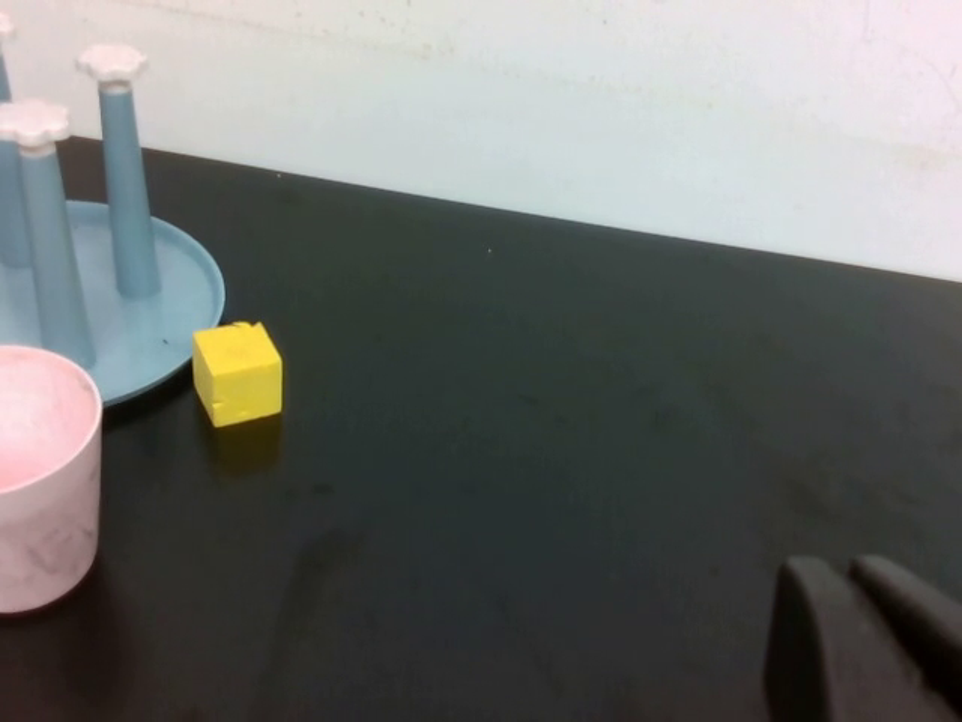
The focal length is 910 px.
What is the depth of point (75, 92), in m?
0.470
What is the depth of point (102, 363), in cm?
34.9
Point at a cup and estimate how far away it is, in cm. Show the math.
Location: (51, 406)
Edge pixels: (51, 352), (51, 602)
Span in pixels = 602 - 352 = 250 px
Real span ≈ 7.4 cm
Depth = focal length × real span / span in pixels = 910 × 7.4 / 250 = 26.9 cm
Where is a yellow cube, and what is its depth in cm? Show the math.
Location: (238, 369)
Edge pixels: (228, 326), (248, 420)
Span in pixels = √((248 - 228)² + (420 - 326)²) = 96 px
Real span ≈ 3.7 cm
Depth = focal length × real span / span in pixels = 910 × 3.7 / 96 = 35.1 cm
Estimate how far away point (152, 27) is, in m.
0.447
